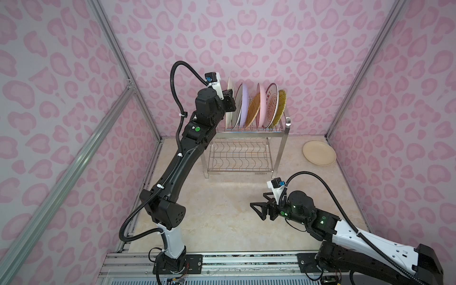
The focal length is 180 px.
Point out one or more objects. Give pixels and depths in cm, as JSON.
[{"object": "white plate dark rim", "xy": [238, 123], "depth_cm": 74.0}, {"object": "pink bear plate", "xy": [259, 123], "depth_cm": 74.4}, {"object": "green rimmed woven bamboo plate", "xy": [282, 102], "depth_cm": 72.6}, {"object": "purple bear plate", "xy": [245, 98], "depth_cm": 69.9}, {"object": "white plate orange sunburst", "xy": [271, 95], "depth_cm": 82.3}, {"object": "cream round plate", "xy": [320, 153], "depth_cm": 116.5}]
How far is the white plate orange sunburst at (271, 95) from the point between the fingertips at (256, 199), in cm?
47.2
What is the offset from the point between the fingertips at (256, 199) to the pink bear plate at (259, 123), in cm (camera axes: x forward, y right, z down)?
0.9, 1.4, -31.7
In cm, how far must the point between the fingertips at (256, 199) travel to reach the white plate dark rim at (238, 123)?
32.4
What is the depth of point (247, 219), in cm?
87.3
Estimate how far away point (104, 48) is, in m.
0.77
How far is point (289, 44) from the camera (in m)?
0.84
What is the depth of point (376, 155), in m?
0.87
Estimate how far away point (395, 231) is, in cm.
76.6
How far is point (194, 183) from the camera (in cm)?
100.5
